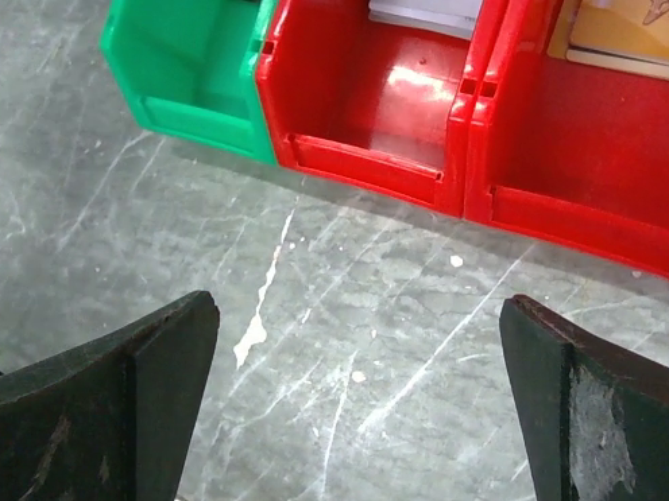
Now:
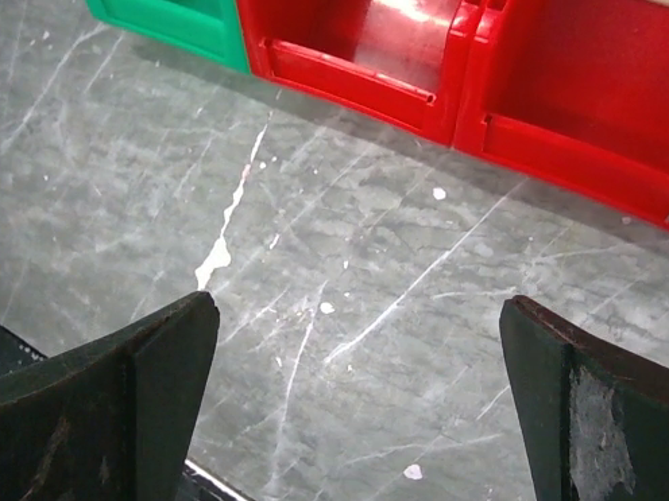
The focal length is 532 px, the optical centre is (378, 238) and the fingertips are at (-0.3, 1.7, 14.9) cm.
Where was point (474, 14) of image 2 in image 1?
[469, 101]
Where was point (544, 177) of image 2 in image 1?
[552, 239]
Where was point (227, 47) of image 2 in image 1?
[255, 144]
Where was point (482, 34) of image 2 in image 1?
[477, 118]
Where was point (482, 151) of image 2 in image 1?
[491, 220]
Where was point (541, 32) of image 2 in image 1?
[537, 108]
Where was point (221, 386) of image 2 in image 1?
[262, 459]
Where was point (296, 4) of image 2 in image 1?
[314, 102]
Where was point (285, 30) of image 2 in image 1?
[306, 125]
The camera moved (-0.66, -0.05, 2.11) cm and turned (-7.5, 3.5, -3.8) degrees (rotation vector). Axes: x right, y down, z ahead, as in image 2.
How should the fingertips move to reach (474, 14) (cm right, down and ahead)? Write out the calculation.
Same point in image 1: (469, 101)
Lens distortion: small
Corrected for the turn = (469, 101) rotated by (7.5, -3.5, 3.8) degrees = (451, 31)
Disparity in x = 451 - 474 = -23 px
Pixels from centre = 451 - 378 = 73 px
Depth = (focal length * move right - pixels from centre * move ahead) / disparity = (532 * (-0.66) - 73 * 2.11) / (-23) = (-351.12 - 154.03) / (-23) = -505.15 / (-23) = 22.0 cm
Right of the camera = (x - centre x) * depth / focal length = (474 - 378) * 22.0 / 532 = 4.0 cm
Down from the camera = (y - centre y) * depth / focal length = (14 - 238) * 22.0 / 532 = -9.3 cm
From the fingertips = (right, down, depth) - fingertips = (4.0, -9.3, 22.0) - (-0.3, 1.7, 14.9) = (4.3, -11.0, 7.1) cm
Between the fingers? no
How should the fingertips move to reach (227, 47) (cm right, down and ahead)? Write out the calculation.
Same point in image 1: (255, 144)
Lens distortion: small, but the point shifts too little to triangulate reliably
Depth ≈ 29.0 cm
Right of the camera = (x - centre x) * depth / focal length = (227 - 378) * 29.0 / 532 = -8.2 cm
Down from the camera = (y - centre y) * depth / focal length = (47 - 238) * 29.0 / 532 = -10.4 cm
From the fingertips = (right, down, depth) - fingertips = (-8.2, -10.4, 29.0) - (-0.3, 1.7, 14.9) = (-7.9, -12.1, 14.1) cm
Between the fingers? no
